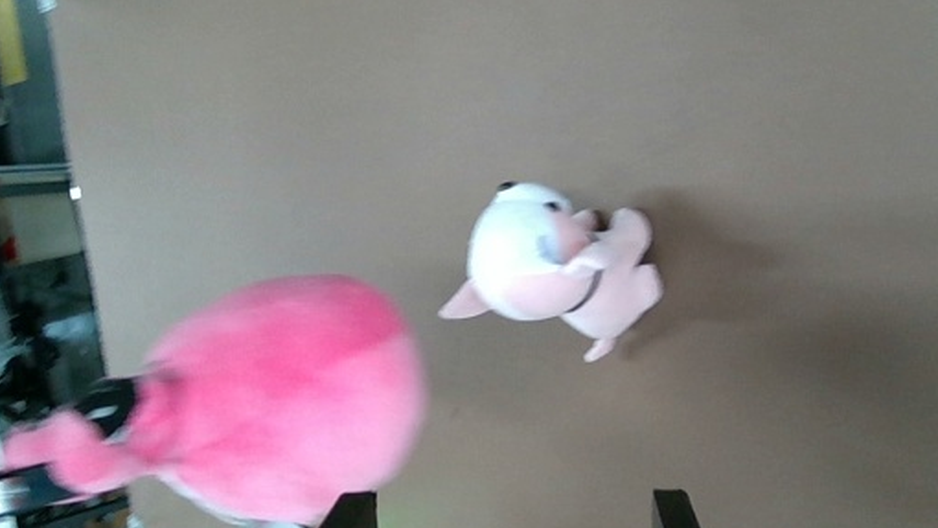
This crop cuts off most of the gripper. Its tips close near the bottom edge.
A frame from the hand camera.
required lateral move for the pink toy located at <278, 394>: Left
the pink toy located at <278, 394> forward distance from tips along the gripper's axis: 266 mm
